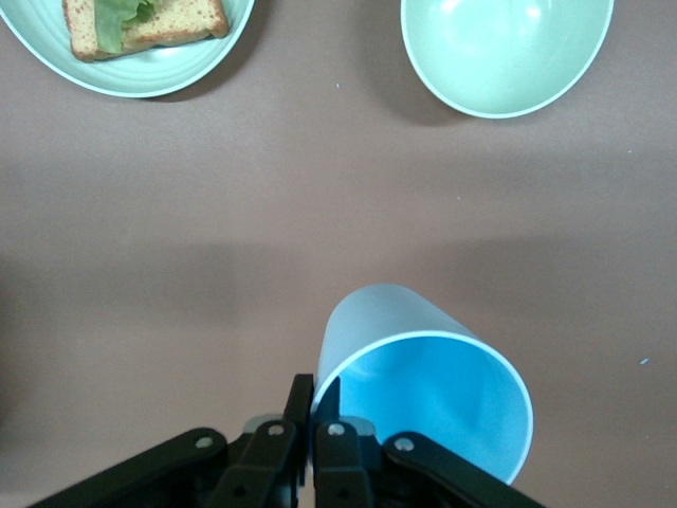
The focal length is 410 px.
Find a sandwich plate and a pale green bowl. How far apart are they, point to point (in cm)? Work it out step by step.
Sandwich plate: at (138, 64), depth ≈ 31.9 cm
Pale green bowl: at (505, 47), depth ≈ 30.6 cm
Gap in the image plane ≈ 28.3 cm
Depth gap = 31.9 − 30.6 = 1.3 cm
Total distance = √(gap in the image plane² + depth gap²) = √(28.3² + 1.3²) = 28.3 cm
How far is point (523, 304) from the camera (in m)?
0.376
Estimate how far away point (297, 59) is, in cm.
32.0
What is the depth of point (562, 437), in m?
0.415
